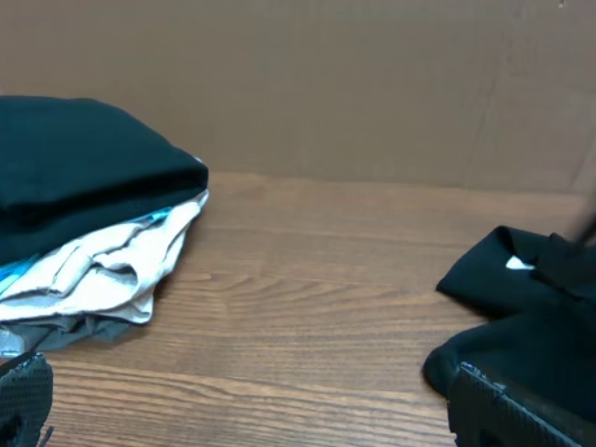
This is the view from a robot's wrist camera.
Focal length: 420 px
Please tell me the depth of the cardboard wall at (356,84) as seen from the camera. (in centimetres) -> 54.6 cm
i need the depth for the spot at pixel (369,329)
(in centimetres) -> 35.4 cm
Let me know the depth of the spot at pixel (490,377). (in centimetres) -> 8.6 cm
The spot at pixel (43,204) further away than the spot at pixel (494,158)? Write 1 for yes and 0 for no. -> 0
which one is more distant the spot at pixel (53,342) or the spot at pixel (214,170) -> the spot at pixel (214,170)
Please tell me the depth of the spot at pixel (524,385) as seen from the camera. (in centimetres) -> 30.8 cm
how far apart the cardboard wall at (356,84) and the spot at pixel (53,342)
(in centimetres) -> 44.6 cm
